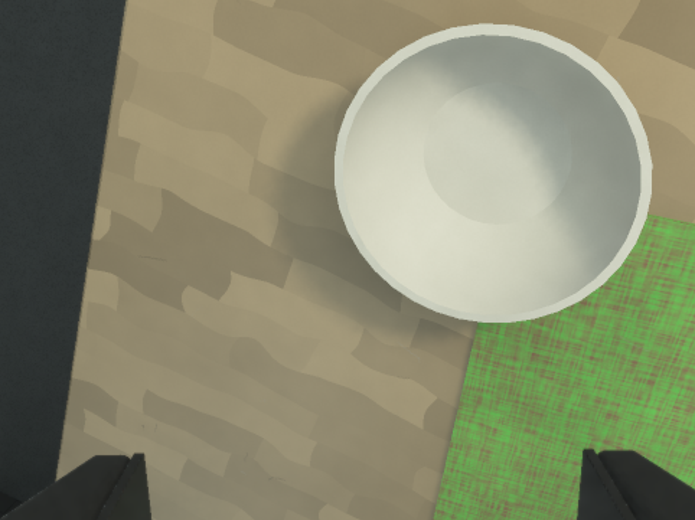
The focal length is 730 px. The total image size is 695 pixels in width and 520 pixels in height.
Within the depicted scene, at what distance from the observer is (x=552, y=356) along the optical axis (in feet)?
0.933

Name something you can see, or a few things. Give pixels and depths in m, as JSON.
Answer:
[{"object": "bowl", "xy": [493, 173], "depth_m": 0.255}]

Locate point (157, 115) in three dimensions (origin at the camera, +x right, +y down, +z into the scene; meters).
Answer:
(-0.075, -0.057, 0.292)

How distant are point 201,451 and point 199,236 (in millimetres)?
125

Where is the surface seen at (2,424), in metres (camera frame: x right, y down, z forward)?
(-0.897, 0.428, 1.899)

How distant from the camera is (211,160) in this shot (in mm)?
294

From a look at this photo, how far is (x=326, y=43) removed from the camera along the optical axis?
259mm

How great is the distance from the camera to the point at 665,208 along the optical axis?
0.814ft

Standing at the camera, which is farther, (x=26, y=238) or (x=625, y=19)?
(x=26, y=238)

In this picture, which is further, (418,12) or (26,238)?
(26,238)

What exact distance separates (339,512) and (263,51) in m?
0.225

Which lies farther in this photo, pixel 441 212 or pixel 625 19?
pixel 441 212

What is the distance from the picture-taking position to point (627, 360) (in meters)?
0.275

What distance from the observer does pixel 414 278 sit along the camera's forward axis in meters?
0.255

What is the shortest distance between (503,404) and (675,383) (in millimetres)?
66

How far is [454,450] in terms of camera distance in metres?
0.320

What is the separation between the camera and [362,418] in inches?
13.01

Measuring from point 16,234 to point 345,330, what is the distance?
1.458m
